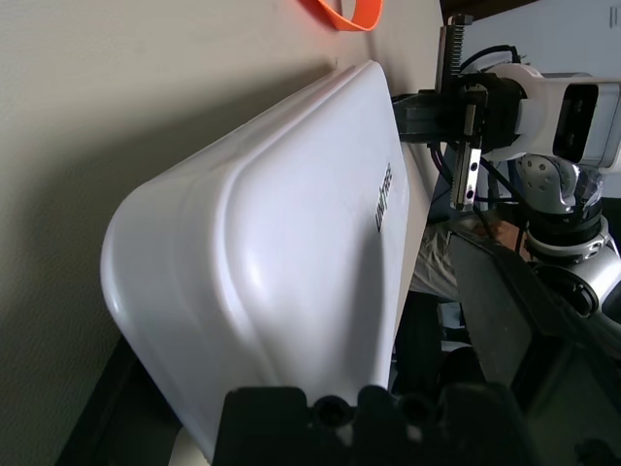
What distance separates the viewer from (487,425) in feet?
0.190

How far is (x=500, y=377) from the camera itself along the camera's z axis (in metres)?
0.087

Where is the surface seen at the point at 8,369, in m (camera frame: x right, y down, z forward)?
(-0.065, 0.029, 0.080)

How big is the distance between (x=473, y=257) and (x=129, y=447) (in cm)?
9.4

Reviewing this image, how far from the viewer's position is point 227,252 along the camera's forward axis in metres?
0.064

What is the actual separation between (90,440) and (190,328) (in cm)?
2.3

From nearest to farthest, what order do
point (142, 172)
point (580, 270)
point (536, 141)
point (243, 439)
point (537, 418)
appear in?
1. point (243, 439)
2. point (537, 418)
3. point (142, 172)
4. point (536, 141)
5. point (580, 270)

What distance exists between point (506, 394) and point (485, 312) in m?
0.038

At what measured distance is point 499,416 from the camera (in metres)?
0.059

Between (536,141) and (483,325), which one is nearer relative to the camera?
(483,325)

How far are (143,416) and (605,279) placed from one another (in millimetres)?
467

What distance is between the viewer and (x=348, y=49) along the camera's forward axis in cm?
25.1

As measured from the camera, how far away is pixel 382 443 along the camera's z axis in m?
0.056

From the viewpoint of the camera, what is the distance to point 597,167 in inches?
8.46

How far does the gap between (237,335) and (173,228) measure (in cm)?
2.2

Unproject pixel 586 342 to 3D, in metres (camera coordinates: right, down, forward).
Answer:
(0.050, 0.020, 0.071)

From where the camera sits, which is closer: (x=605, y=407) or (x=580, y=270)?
(x=605, y=407)

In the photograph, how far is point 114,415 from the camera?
0.066 metres

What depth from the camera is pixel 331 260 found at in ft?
0.347

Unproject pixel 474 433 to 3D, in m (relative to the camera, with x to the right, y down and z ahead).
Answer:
(0.024, 0.030, 0.057)

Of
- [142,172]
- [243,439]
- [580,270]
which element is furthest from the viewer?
[580,270]

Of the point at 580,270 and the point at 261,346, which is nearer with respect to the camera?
the point at 261,346

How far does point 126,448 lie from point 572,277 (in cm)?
45.1
